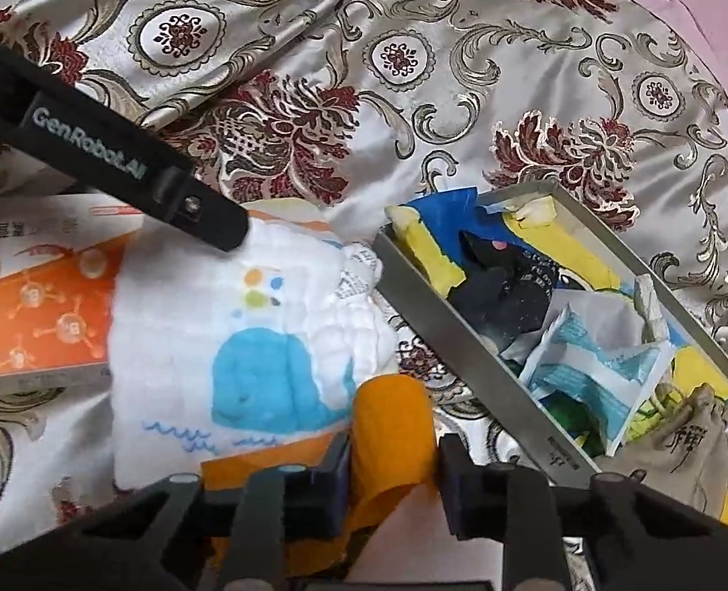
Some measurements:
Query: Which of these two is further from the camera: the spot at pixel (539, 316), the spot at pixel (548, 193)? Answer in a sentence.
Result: Depth comparison of the spot at pixel (539, 316) and the spot at pixel (548, 193): the farther is the spot at pixel (548, 193).
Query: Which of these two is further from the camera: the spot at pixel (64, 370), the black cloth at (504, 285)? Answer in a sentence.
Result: Depth comparison of the spot at pixel (64, 370) and the black cloth at (504, 285): the farther is the black cloth at (504, 285).
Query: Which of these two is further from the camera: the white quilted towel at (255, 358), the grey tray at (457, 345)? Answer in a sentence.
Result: Depth comparison of the white quilted towel at (255, 358) and the grey tray at (457, 345): the farther is the grey tray.
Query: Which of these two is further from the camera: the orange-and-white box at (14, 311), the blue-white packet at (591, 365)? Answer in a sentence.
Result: Depth comparison of the orange-and-white box at (14, 311) and the blue-white packet at (591, 365): the farther is the blue-white packet.
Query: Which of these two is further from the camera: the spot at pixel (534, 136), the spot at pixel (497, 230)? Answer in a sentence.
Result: Depth comparison of the spot at pixel (534, 136) and the spot at pixel (497, 230): the farther is the spot at pixel (534, 136).
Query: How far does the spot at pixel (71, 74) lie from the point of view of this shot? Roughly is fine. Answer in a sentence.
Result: Along the camera's viewing axis, the spot at pixel (71, 74) is 256 mm out.
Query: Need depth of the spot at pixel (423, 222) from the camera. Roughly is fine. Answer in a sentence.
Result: The spot at pixel (423, 222) lies at roughly 312 mm from the camera.
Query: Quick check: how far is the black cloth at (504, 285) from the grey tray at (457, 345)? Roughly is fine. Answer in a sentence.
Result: The estimated distance from the grey tray at (457, 345) to the black cloth at (504, 285) is 56 mm.
